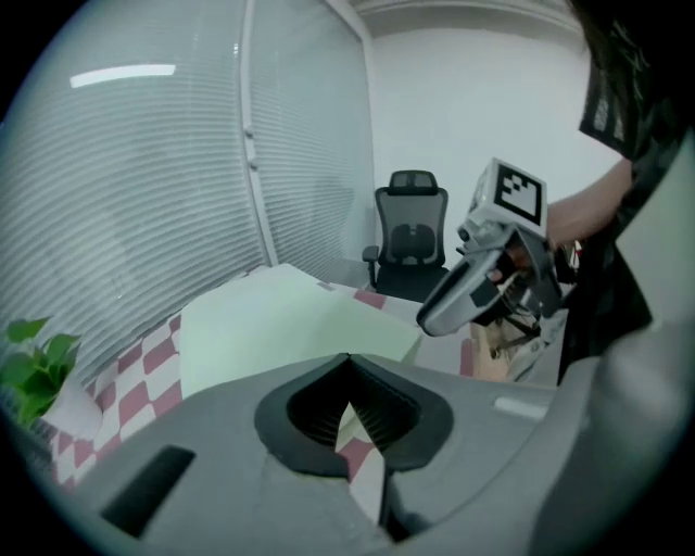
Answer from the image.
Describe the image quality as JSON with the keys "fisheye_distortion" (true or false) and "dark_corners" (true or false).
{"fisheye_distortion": true, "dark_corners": true}
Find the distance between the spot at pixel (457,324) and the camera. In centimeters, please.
13.7 centimeters
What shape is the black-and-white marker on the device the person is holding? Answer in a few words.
Roughly square
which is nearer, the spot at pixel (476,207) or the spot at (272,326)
The spot at pixel (476,207)
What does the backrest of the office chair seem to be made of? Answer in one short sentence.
It seems to be made of dark mesh fabric.
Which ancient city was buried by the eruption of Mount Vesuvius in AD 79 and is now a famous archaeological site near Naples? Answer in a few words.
Pompeii
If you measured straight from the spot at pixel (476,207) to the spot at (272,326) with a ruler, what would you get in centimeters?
26.7 centimeters
